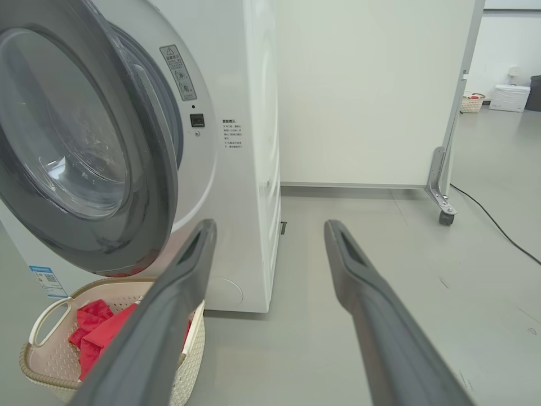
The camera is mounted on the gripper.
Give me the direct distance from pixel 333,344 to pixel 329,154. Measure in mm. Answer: 677
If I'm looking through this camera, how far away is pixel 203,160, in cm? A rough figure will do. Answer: 47
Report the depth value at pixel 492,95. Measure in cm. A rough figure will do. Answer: 255
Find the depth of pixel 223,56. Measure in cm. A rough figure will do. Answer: 38
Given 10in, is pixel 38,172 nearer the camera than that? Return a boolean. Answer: False
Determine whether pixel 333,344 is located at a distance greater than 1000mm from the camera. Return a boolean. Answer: False
